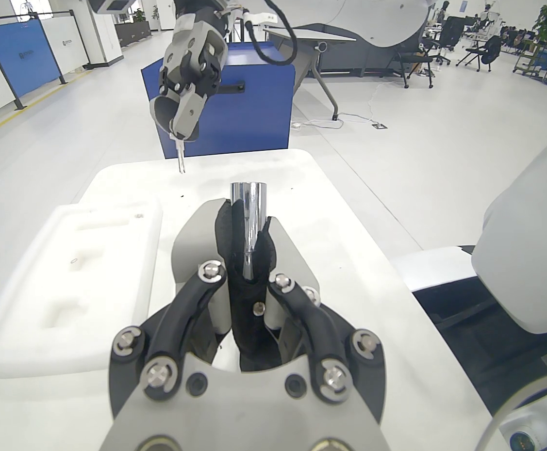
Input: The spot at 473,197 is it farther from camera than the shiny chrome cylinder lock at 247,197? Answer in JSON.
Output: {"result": true}
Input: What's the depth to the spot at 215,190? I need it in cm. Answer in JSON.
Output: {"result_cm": 53.3}
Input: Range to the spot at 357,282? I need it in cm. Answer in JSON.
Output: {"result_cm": 37.1}
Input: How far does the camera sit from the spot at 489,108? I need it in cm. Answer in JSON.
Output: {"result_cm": 307.3}
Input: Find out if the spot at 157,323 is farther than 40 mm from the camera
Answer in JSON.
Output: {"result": true}
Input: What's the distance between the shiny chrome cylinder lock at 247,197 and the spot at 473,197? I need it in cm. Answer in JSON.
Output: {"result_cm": 210.1}
